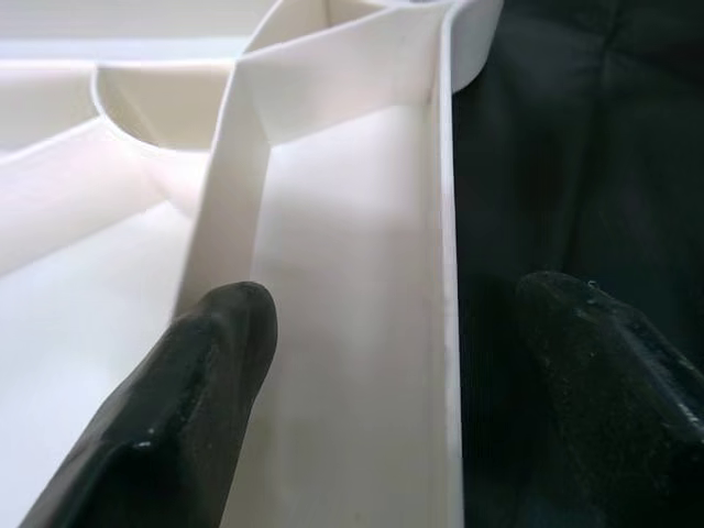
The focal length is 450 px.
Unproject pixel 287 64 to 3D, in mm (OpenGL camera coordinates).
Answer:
(-22, 63, -138)

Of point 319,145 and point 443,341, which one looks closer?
point 443,341

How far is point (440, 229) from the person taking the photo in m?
0.10

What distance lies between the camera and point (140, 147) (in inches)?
5.23

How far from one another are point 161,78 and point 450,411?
0.13 metres

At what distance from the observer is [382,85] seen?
0.504 ft

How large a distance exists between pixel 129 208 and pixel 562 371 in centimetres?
14.1

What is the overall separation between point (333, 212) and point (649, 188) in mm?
100

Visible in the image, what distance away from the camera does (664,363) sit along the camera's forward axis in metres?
0.06

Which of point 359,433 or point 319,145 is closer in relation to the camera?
point 359,433

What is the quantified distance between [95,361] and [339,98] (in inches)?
4.46

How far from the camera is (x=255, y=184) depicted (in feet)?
0.48

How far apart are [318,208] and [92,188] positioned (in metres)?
0.07

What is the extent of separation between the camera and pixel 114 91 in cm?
13.8

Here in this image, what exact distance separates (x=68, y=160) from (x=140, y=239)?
3.2 centimetres

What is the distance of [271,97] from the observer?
146mm

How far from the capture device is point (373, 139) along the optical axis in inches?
6.24

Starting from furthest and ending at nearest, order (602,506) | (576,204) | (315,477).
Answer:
(576,204) → (315,477) → (602,506)

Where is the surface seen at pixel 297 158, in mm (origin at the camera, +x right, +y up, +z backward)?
(-21, 38, -158)

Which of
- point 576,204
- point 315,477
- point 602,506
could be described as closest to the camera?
point 602,506

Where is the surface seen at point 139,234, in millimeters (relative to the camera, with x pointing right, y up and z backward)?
(-74, 10, -151)

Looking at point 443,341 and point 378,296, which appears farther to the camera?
point 378,296

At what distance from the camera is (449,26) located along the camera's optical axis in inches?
5.13
